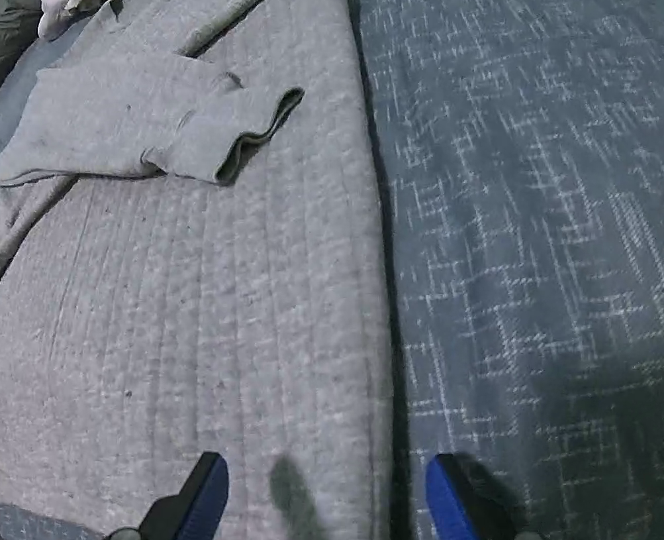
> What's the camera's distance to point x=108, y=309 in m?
0.208 meters
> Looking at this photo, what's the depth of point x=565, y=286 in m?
0.118 meters
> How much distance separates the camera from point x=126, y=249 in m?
0.220 meters
